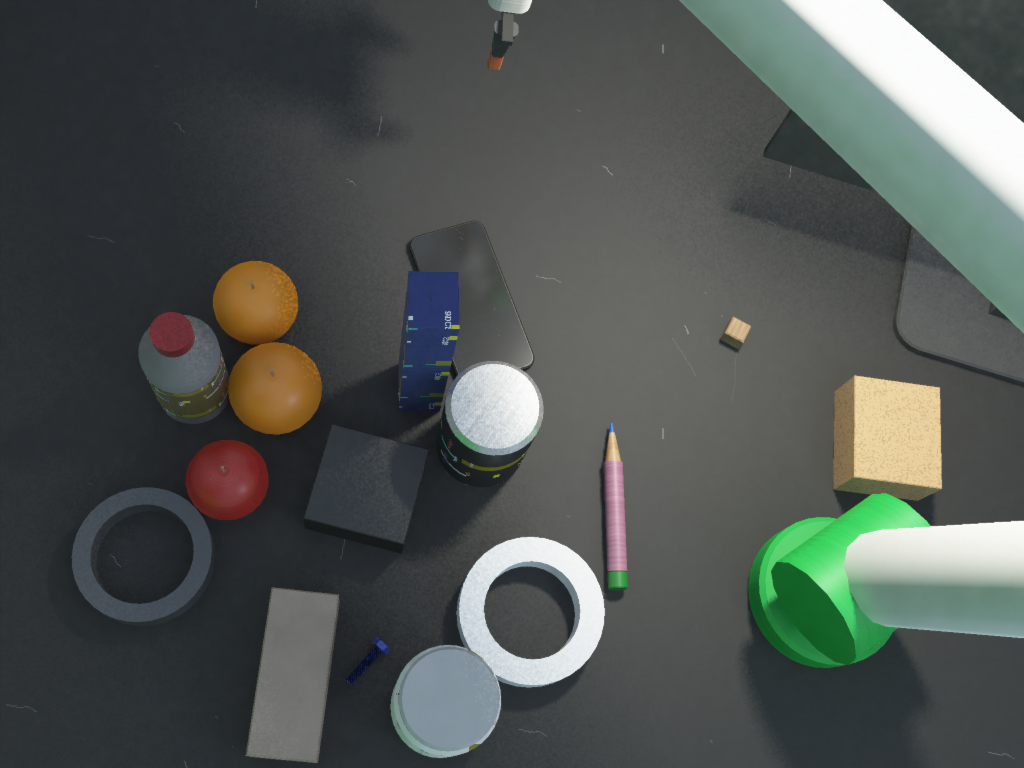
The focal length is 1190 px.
### Quick one: the bolt at (368, 660) nearer the lens than the surface at (945, 301)? Reply YES or NO.
YES.

### How far does the camera sit from the surface at (879, 637)?
33.9 inches.

### Distance from the marker at (615, 516) to the bolt at (368, 660)?
8.9 inches.

